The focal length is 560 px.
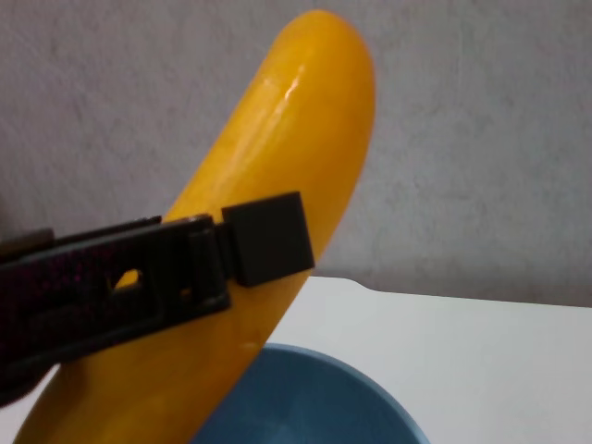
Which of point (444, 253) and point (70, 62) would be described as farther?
point (70, 62)

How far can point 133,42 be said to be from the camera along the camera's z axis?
683mm

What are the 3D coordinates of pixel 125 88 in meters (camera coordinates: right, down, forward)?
(-0.227, -0.174, 0.724)

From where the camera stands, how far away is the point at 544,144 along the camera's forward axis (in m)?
0.496

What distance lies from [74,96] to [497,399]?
65.3 centimetres

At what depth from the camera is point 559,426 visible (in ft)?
1.246

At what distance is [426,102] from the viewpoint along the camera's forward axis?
532 millimetres

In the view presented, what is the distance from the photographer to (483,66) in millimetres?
493

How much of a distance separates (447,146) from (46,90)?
56.8cm

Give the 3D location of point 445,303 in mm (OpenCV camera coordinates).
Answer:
(143, 81, 562)

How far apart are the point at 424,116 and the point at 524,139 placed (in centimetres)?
9.3

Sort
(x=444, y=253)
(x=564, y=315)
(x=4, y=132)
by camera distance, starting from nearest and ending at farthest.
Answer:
1. (x=564, y=315)
2. (x=444, y=253)
3. (x=4, y=132)

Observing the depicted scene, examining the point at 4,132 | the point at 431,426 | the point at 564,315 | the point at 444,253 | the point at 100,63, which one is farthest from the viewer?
the point at 4,132

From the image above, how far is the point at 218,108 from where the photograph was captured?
664 mm

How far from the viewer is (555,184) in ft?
1.660

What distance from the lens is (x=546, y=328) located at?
49.0 cm

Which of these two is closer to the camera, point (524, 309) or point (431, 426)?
point (431, 426)

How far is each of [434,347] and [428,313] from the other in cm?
6.1

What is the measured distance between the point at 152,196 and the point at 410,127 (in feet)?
1.317

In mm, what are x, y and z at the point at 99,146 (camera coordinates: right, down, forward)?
(-286, -108, 796)

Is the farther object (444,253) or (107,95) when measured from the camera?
(107,95)

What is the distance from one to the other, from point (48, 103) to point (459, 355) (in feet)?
2.149

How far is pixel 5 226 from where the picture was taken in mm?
1008
